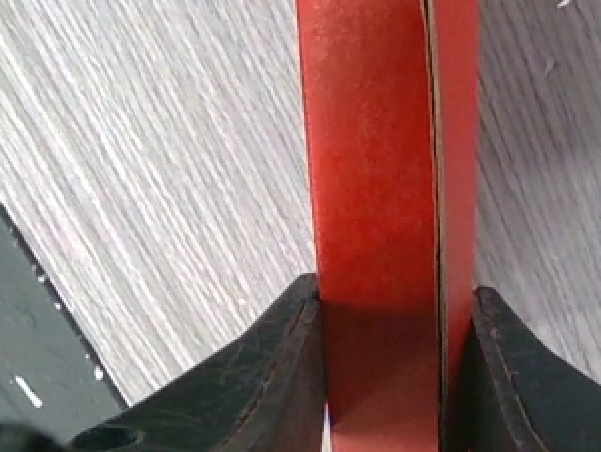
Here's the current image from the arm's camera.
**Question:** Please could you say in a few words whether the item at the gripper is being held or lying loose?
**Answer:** Held between the fingers

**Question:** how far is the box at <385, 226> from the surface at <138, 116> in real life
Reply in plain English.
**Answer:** They're about 12.1 centimeters apart.

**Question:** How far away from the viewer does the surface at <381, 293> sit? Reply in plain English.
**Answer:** Around 12.1 centimeters.

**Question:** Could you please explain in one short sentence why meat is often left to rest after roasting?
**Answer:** Resting lets the juices settle back through the meat, so it stays moist when cut.

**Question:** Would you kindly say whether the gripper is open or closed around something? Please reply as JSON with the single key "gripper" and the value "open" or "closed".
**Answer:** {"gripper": "closed"}

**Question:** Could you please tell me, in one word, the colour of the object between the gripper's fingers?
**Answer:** Red

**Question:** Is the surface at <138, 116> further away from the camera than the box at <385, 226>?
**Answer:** Yes.

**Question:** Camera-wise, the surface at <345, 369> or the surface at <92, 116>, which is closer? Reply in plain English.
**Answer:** The surface at <345, 369> is closer.

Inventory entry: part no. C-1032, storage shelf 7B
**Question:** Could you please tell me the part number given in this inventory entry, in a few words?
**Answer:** Part no. C-1032

